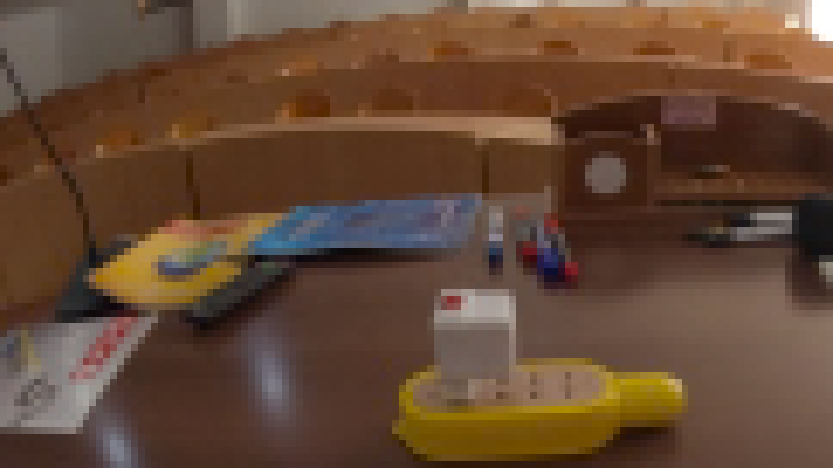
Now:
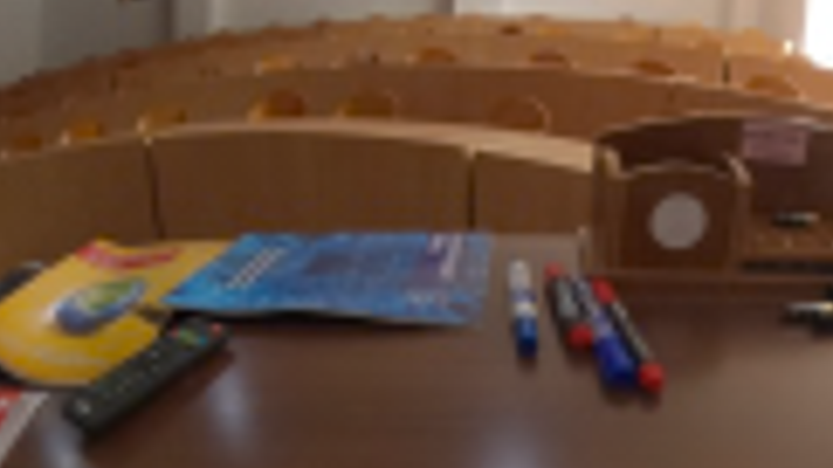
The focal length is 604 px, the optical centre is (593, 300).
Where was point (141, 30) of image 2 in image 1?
[160, 42]
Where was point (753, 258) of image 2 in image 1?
[668, 197]
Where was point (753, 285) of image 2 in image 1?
[668, 218]
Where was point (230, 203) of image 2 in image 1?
[267, 197]
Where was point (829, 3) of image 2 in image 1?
out of view
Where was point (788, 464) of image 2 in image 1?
[651, 317]
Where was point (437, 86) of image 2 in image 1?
[453, 79]
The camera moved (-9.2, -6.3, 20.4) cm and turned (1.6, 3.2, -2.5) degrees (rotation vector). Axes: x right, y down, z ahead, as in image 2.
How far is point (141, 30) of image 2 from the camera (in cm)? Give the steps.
Match in image 1: (160, 42)
Lens distortion: too large to triangulate
Depth ≈ 545.7 cm
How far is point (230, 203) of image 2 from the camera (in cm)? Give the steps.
Match in image 1: (267, 197)
Lens distortion: too large to triangulate
Depth ≈ 217.2 cm
